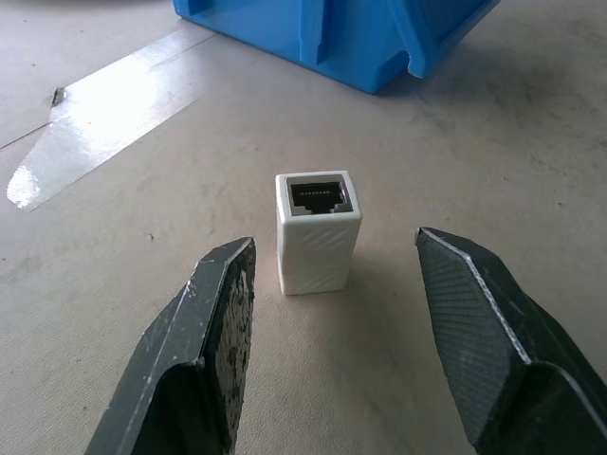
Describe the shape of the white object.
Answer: It is a small rectangular block with a squarish opening in its top end.
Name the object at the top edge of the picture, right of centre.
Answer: Part of a blue plastic bin
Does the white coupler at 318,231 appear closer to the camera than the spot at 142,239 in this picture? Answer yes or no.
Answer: Yes
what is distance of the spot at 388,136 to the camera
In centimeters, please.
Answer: 16.9 centimeters
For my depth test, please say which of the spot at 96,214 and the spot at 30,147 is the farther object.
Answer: The spot at 30,147
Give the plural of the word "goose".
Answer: The plural of "goose" is "geese".
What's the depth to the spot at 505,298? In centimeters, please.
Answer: 6.6 centimeters
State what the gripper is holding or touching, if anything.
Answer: The gripper isn't holding anything; its jaws are open.
